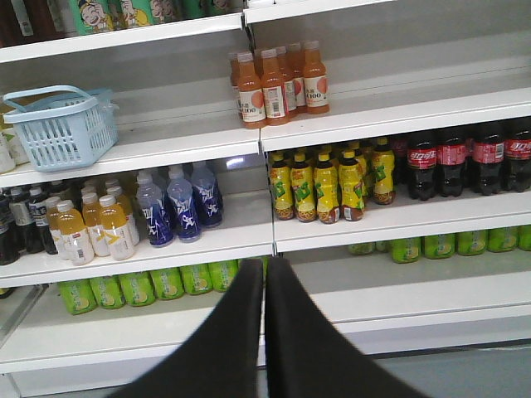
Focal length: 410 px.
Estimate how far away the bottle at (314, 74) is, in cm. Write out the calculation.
Real size ≈ 19.3 cm
Edge pixels: (311, 42), (319, 112)
Size in pixels = √((319 - 311)² + (112 - 42)²) = 70 px
Depth = focal length × real size / size in pixels = 410 × 19.3 / 70 = 113.0 cm
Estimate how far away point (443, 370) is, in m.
1.16
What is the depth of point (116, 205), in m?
1.12
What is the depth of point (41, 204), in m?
1.20
